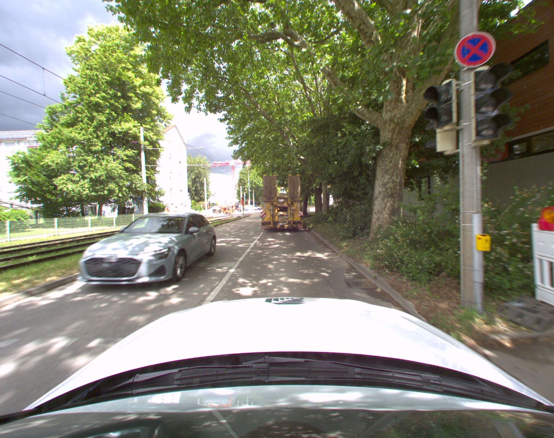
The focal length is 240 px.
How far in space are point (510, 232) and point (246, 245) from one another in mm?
7635

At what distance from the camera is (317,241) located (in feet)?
34.0

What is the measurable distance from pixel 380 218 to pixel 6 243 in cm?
1700

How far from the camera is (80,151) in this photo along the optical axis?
770 inches

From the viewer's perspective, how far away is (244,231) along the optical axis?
1494 cm

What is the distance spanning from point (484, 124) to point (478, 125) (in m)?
0.06

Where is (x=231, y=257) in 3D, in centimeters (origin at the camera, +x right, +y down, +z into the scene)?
(-137, 116, 726)

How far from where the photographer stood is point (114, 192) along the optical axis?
21125mm

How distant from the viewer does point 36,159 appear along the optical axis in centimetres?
1858

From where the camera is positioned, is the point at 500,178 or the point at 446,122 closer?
the point at 446,122

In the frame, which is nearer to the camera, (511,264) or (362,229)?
(511,264)

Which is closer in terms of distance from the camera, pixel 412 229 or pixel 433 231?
pixel 433 231

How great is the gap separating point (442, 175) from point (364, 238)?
3402 mm

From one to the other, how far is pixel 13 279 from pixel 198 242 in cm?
354

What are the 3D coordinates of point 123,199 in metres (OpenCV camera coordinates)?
(-13.89, -1.81, 21.70)

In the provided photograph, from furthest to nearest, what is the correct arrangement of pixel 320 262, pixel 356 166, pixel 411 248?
pixel 356 166, pixel 320 262, pixel 411 248

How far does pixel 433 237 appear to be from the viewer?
4.62 m

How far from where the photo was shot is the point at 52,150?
67.2 ft

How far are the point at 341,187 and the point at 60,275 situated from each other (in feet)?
26.9

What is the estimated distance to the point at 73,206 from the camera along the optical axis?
2094cm

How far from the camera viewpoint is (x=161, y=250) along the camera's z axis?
16.4 feet

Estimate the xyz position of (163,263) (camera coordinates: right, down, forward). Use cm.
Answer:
(-232, 90, 495)

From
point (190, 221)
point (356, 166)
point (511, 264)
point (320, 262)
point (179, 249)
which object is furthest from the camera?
point (356, 166)
